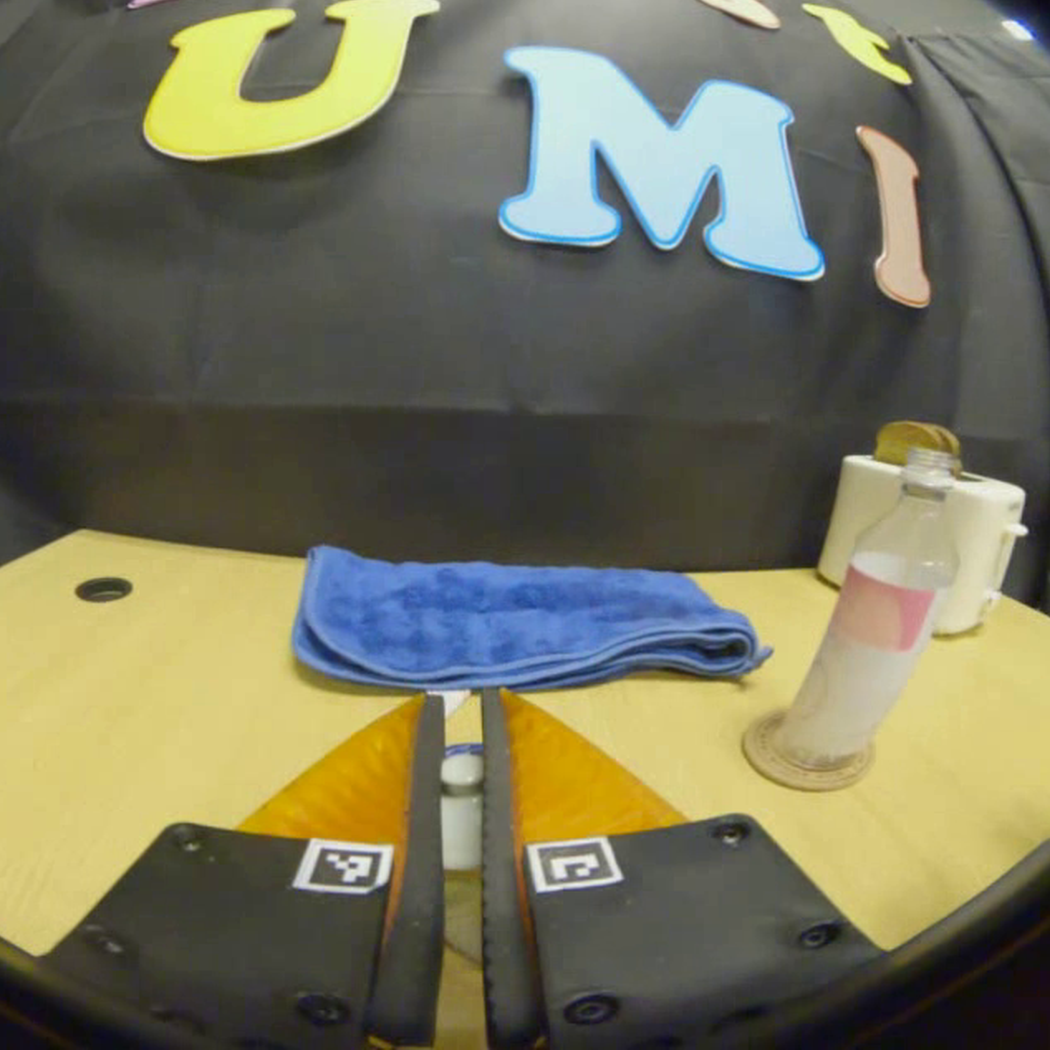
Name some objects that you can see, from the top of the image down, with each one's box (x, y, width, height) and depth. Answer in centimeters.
- blue letter M: [500, 46, 325, 234]; 46.5 cm
- clear plastic bottle: [770, 447, 187, 338]; 17.8 cm
- blue towel: [293, 547, 477, 142]; 39.3 cm
- round cork coaster: [742, 710, 132, 82]; 24.3 cm

